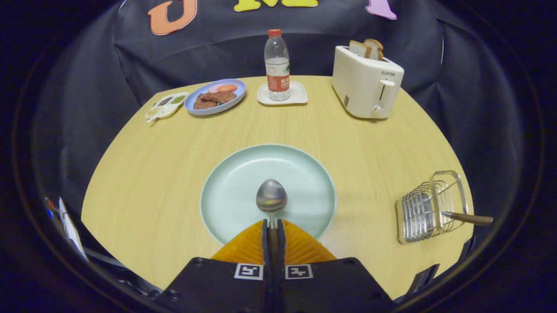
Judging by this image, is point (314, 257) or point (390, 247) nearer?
point (314, 257)

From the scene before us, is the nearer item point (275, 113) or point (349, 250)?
point (349, 250)

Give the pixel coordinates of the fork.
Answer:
[468,218]

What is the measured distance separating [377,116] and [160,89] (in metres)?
0.999

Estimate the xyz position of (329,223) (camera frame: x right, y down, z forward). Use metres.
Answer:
(0.069, 0.105, 0.199)

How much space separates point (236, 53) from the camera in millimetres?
544

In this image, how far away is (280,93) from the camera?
411 mm

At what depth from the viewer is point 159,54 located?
474 mm

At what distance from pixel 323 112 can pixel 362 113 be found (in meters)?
0.100

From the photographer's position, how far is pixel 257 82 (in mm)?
534

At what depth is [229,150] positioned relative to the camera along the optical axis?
12.95 inches

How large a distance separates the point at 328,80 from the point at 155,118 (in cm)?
64.4

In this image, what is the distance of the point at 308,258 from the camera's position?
0.259 ft

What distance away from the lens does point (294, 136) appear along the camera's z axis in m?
0.345

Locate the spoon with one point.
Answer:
(272, 196)

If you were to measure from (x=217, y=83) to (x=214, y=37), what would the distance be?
0.287 m

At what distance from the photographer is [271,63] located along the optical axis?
33.1cm

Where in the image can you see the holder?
[429,207]

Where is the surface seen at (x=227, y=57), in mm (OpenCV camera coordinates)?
(-222, -489, 560)

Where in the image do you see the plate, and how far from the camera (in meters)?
[231,202], 0.246 meters

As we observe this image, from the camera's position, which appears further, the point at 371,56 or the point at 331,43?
the point at 331,43
